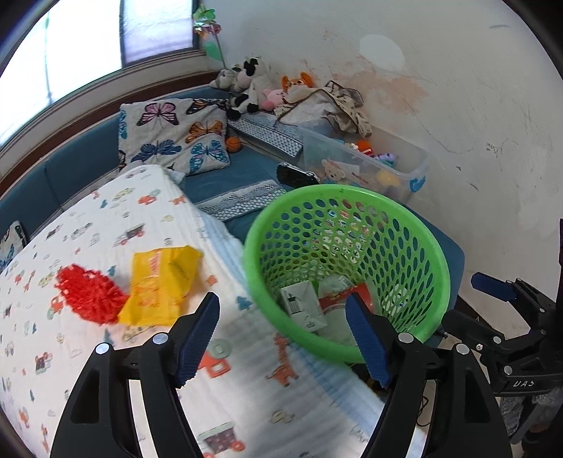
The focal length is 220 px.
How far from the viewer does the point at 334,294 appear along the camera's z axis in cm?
35.4

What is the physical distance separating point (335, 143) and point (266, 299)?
21.74 inches

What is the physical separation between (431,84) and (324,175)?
553mm

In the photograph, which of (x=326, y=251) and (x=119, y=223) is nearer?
(x=119, y=223)

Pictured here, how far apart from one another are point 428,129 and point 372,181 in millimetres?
343

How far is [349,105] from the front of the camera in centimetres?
70.4

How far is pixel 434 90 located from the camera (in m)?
0.468

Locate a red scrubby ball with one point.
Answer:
[88, 296]

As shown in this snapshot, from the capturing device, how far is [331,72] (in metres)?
0.735

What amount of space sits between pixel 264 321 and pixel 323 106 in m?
0.876

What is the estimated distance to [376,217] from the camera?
1.118 ft

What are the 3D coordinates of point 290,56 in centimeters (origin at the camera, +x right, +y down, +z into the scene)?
(5.1, -94.3, 81.5)

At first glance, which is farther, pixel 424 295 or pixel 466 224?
pixel 466 224

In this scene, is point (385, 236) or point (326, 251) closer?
point (385, 236)

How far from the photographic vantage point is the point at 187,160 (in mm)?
882

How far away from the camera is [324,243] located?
1.334ft

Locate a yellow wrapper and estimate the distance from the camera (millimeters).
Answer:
[160,285], 178 millimeters

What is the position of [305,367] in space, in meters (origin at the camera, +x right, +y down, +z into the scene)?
(0.021, 0.110, 0.163)

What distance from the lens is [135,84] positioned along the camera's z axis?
1.072 meters
